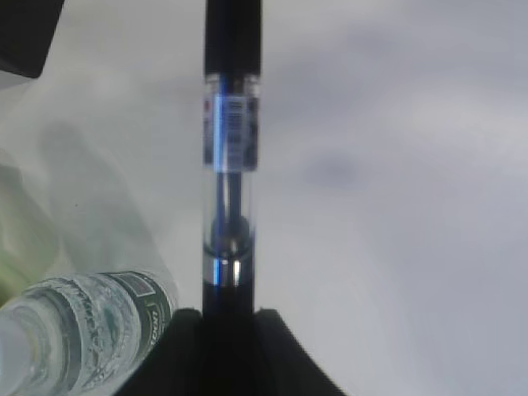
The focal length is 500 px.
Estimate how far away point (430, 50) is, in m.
0.320
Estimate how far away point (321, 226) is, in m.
0.326
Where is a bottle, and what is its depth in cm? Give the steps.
Position in the image: (77, 330)
Endpoints: (30, 287), (78, 394)
Size in the image = √((78 − 30)² + (394 − 287)²) = 117 px
Actual size ≈ 5.4 cm
Depth = focal length × actual size / size in the image = 500 × 5.4 / 117 = 23.1 cm
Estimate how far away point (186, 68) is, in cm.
35.7
